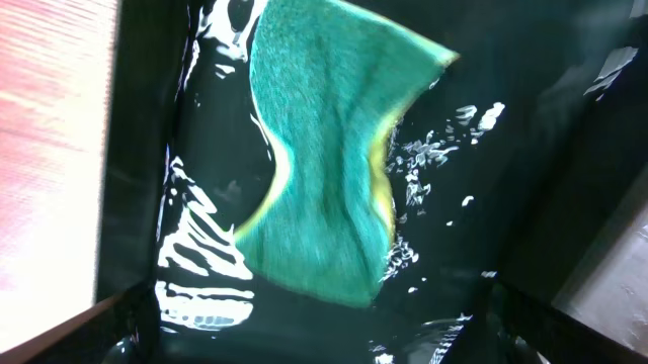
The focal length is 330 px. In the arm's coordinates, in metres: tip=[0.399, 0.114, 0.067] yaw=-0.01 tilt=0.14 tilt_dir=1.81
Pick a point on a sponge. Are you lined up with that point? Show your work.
Sponge: pixel (342, 67)
Where the gripper would land: (325, 235)
Gap right in the image ≈ 0.005 m
Gap up in the image ≈ 0.064 m
Image right, in the arm's axes = (cos(yaw), sin(yaw)) = (cos(-0.01), sin(-0.01)) = (1.000, -0.010)
Image up, in the arm's axes = (-sin(yaw), cos(yaw)) = (0.010, 1.000)
Move = gap right × image right + gap up × image up = 0.005 × (1.000, -0.010) + 0.064 × (0.010, 1.000) = (0.006, 0.064) m
Goal = tip + move = (0.399, 0.114) + (0.006, 0.064) = (0.405, 0.178) m
Length of the move = √(0.006² + 0.064²) = 0.064 m
Lined up (within 0.02 m)? 0.064 ≥ 0.02, so no
